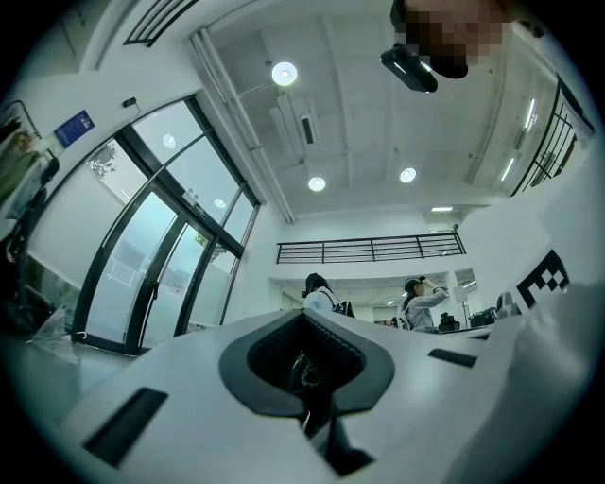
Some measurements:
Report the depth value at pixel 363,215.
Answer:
The camera is 488.5 centimetres from pixel 363,215.
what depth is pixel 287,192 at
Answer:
566.4 centimetres.
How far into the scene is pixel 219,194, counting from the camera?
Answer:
Maybe 296.1 centimetres.
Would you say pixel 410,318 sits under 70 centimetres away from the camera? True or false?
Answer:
False
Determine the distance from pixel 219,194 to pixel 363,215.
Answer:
Just about 455.2 centimetres.
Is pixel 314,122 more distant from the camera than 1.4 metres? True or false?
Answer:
True
